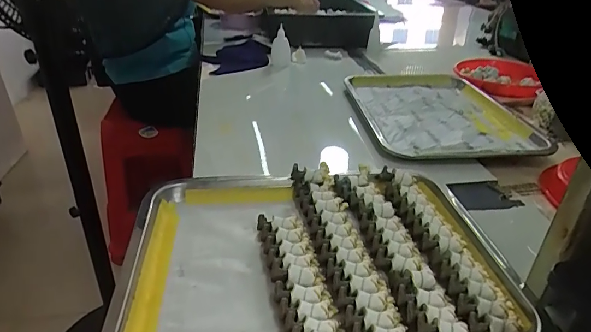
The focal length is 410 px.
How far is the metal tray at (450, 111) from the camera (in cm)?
71.3
